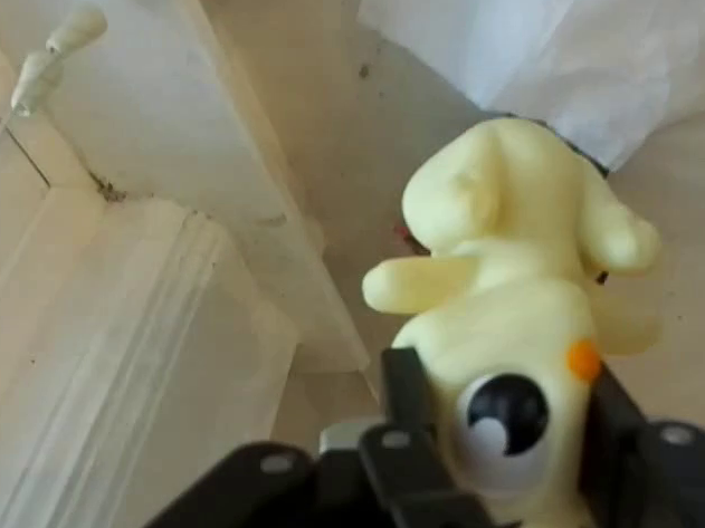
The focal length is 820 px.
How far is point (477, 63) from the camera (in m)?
0.317
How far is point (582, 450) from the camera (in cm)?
15.0
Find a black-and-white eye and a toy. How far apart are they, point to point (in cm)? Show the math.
Black-and-white eye: at (502, 408), depth ≈ 14.5 cm
Toy: at (526, 229), depth ≈ 16.7 cm
Difference across the image ≈ 3.5 cm
Depth difference = 16.7 - 14.5 = 2.2 cm
Distance = √(difference across the image² + depth difference²) = √(3.5² + 2.2²) = 4.1 cm
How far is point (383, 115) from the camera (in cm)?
39.3
